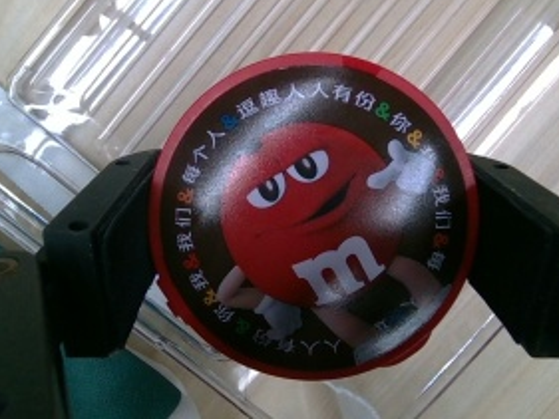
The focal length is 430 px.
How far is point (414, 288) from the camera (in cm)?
7.4
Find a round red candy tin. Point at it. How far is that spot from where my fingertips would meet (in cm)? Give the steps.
Where the fingertips would meet: pixel (317, 188), depth ≈ 11.2 cm
Round red candy tin: pixel (315, 191), depth ≈ 7.1 cm
Forward = object depth - fingertip depth = 7.1 - 11.2 = -4.1 cm
Right of the fingertips ≈ -0.4 cm
Down from the fingertips ≈ 0.0 cm
Distance = √(forward² + right² + down²) = √((-4.1)² + (-0.4)² + 0.0²) = 4.1 cm
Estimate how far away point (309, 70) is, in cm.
7.1
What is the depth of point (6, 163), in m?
0.164
